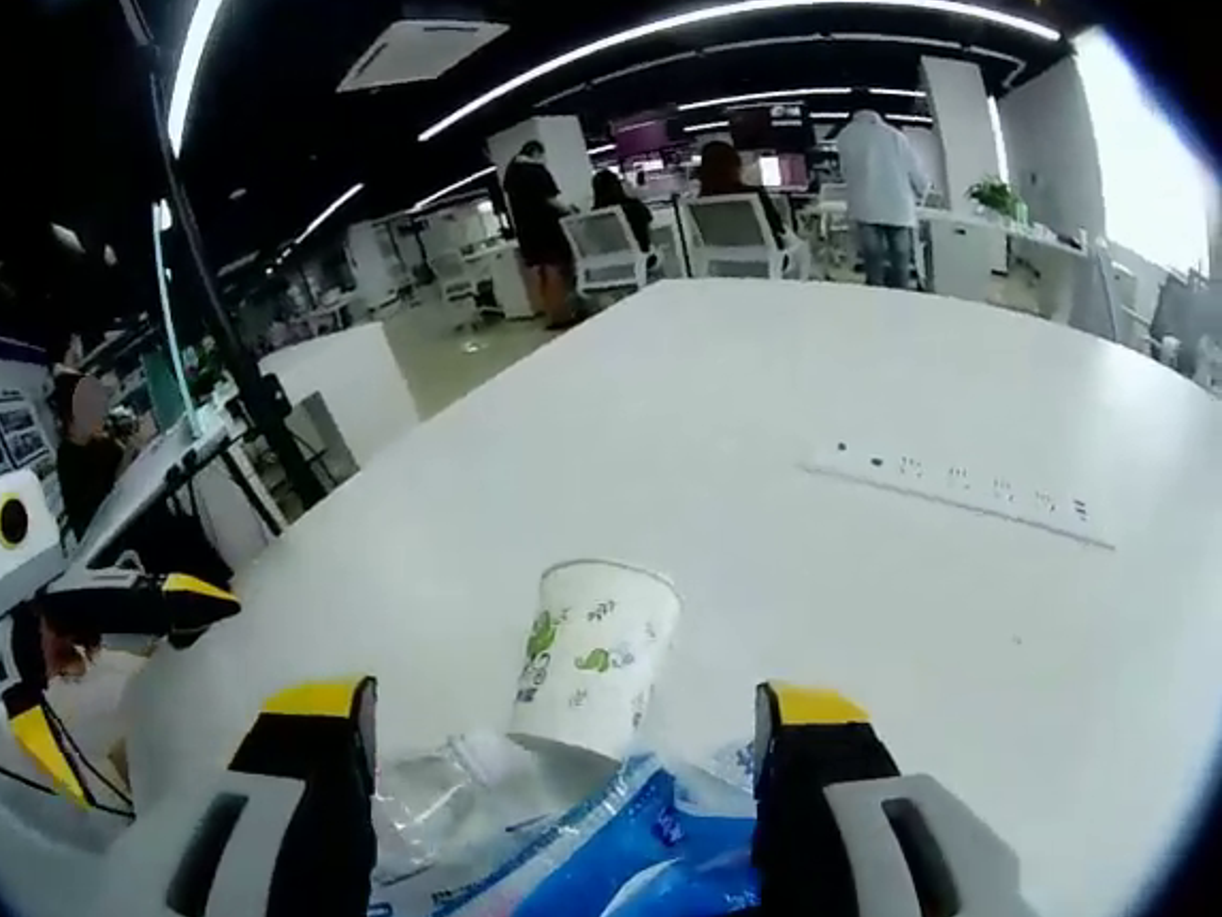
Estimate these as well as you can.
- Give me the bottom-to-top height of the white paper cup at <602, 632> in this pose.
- About 65 millimeters
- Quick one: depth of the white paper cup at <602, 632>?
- About 174 millimeters
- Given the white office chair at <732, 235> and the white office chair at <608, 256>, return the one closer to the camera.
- The white office chair at <732, 235>
